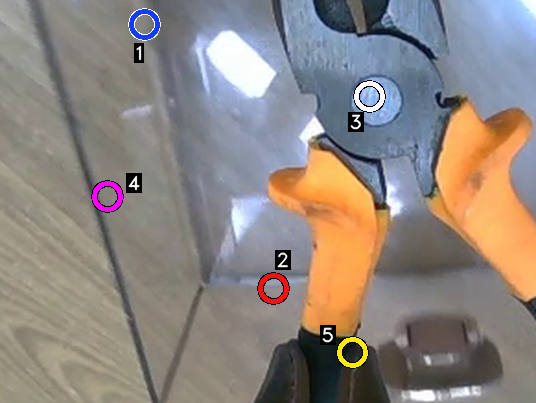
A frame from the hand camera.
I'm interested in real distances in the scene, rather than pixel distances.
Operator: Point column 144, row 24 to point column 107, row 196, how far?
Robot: 5.8 centimeters
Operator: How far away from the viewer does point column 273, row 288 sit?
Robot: The depth is 25.1 centimeters.
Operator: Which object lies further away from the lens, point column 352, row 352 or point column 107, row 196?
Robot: Point column 107, row 196 is farther.
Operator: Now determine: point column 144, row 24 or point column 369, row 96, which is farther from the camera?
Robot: Point column 144, row 24, by depth.
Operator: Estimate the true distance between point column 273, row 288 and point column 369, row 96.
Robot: Roughly 14.1 centimeters in a straight line.
